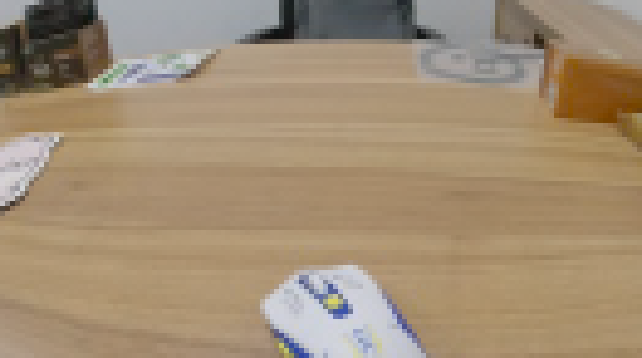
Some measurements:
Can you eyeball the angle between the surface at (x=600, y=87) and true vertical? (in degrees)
6
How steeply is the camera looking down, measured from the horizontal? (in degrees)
34
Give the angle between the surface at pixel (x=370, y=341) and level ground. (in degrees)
10
